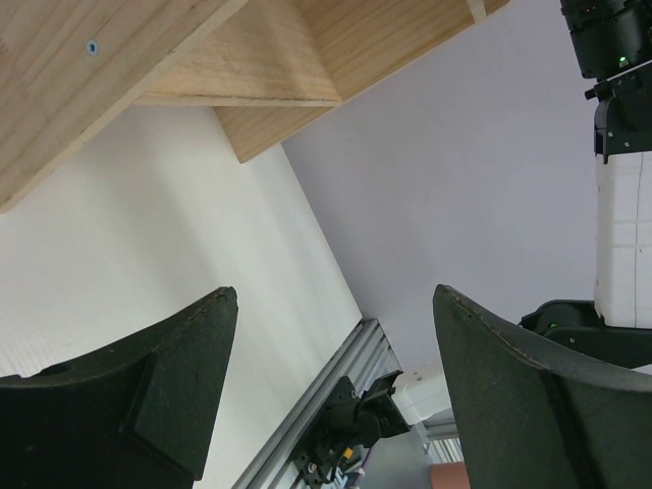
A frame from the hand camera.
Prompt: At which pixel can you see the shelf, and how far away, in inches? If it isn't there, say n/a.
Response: column 255, row 51, 16.4 inches

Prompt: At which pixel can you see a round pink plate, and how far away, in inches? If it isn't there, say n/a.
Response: n/a

